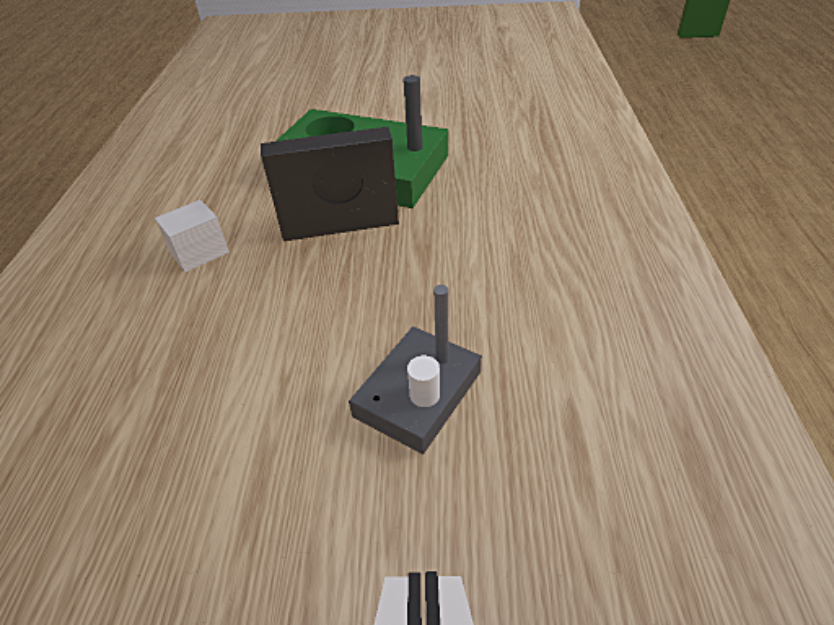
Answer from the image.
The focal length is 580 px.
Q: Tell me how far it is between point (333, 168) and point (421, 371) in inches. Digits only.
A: 8.6
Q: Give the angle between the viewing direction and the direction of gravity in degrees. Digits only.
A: 45
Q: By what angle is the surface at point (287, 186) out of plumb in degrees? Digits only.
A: 0
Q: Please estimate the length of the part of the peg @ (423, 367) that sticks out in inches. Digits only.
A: 1.1
